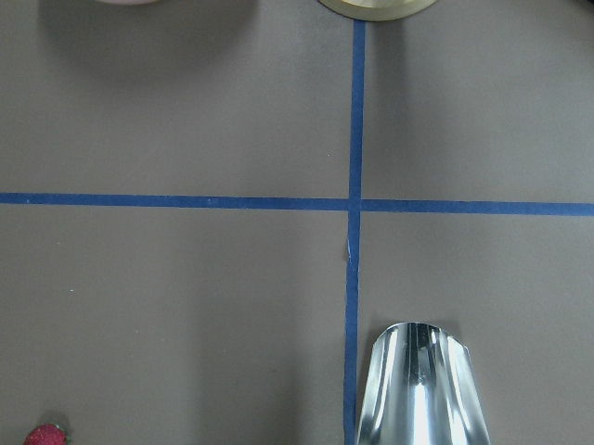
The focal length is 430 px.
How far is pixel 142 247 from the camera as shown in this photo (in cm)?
37.0

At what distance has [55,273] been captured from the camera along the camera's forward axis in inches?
14.78

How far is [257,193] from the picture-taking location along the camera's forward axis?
364 millimetres

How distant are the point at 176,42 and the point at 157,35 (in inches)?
0.75

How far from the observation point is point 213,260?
36.4 centimetres

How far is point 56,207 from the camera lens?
1.244 feet

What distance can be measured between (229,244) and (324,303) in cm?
9.4

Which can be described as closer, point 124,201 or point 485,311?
point 485,311

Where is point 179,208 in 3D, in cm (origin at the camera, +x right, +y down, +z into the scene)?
(-10.2, -1.1, 36.9)

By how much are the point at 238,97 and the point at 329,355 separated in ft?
0.756

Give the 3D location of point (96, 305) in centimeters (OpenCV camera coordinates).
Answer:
(-17.4, 7.3, 37.0)

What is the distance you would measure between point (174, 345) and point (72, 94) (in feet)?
0.790

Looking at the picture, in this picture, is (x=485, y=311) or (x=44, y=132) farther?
(x=44, y=132)

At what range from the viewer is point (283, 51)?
37.0cm

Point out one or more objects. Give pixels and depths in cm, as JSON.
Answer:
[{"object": "metal scoop", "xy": [423, 389], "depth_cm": 32.3}]

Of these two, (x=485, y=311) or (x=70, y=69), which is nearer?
(x=485, y=311)

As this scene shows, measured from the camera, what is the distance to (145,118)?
37.7 centimetres

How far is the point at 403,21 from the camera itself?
0.362m
